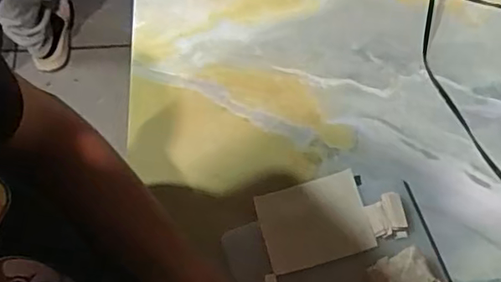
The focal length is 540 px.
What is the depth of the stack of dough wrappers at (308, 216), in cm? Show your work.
Edge pixels: (263, 239), (364, 208)
True size ≈ 10.5 cm
Size in pixels = √((364 - 263)² + (239 - 208)²) = 106 px
Distance from the camera = focal length × true size / size in pixels = 540 × 10.5 / 106 = 53.5 cm
